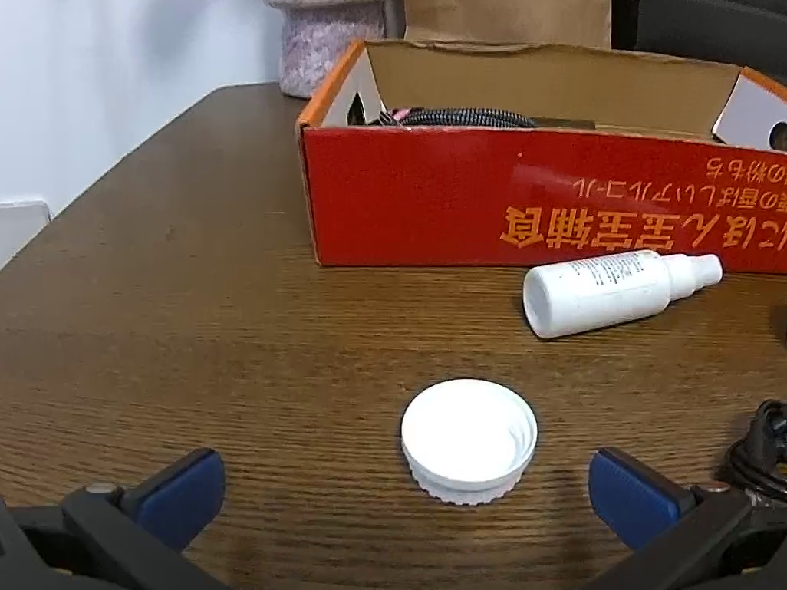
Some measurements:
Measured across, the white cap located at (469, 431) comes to 40 mm.
